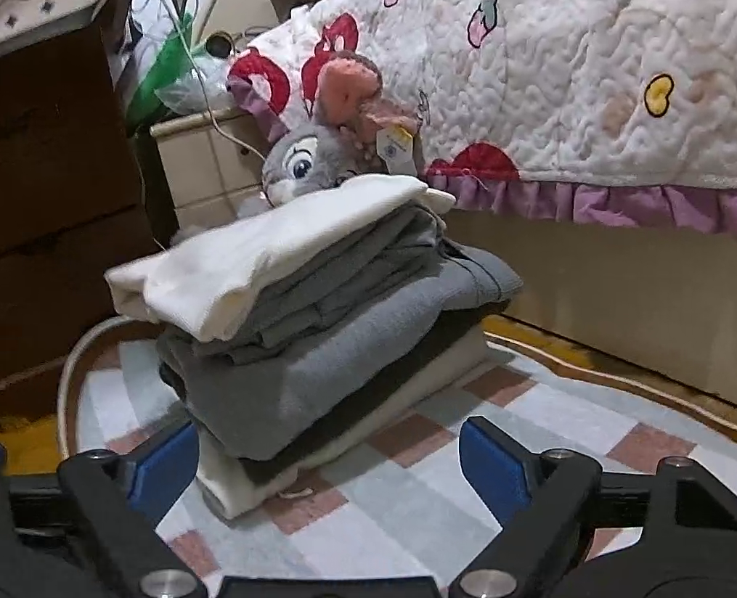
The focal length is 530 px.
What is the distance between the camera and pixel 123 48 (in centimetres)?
87.4

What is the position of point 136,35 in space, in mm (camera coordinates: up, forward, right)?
(503, 874, -430)

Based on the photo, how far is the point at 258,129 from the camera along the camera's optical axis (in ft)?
3.380

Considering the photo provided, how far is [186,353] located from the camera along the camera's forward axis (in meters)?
0.553

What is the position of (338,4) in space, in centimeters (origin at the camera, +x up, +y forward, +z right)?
(58.6, 96.9, -5.0)

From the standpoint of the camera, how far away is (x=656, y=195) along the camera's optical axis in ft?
1.561

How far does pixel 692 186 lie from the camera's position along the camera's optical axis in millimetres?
445

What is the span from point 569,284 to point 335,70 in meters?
0.455

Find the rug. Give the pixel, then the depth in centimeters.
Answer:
(589, 427), 51.0 centimeters

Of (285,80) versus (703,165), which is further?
(285,80)

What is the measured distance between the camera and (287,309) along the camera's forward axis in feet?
1.514

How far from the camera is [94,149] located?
698 millimetres

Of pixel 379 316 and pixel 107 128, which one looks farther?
pixel 107 128

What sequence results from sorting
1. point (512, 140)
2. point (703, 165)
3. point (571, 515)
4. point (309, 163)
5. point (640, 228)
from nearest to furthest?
point (571, 515) < point (703, 165) < point (640, 228) < point (512, 140) < point (309, 163)

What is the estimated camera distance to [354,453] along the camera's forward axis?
0.546 meters

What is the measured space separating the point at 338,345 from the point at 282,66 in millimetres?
772

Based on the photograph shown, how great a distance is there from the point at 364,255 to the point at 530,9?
36.9 cm

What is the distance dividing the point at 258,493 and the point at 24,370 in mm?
491
